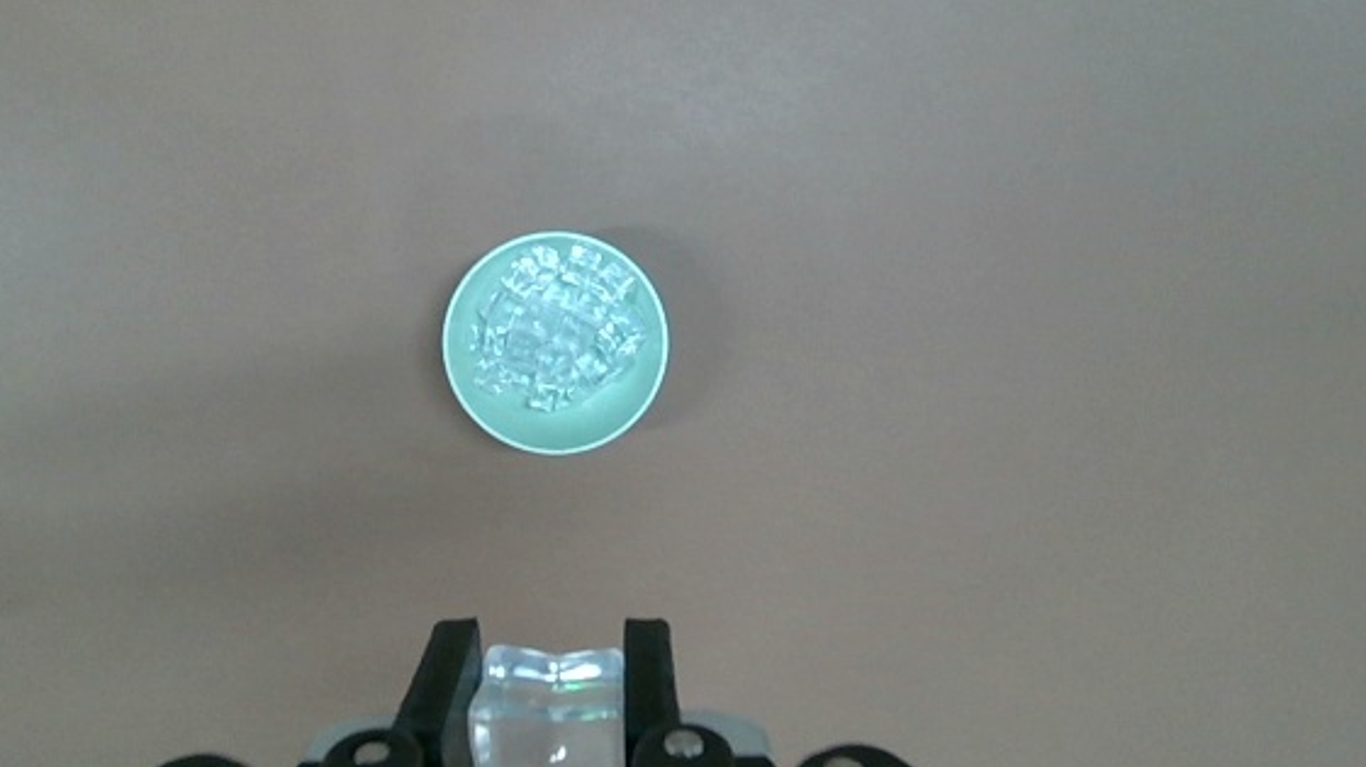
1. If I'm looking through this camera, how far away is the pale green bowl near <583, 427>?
58.7 cm
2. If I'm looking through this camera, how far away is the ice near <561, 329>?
58.5 cm
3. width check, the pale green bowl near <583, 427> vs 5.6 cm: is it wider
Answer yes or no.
yes
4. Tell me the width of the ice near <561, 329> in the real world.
9.5 cm
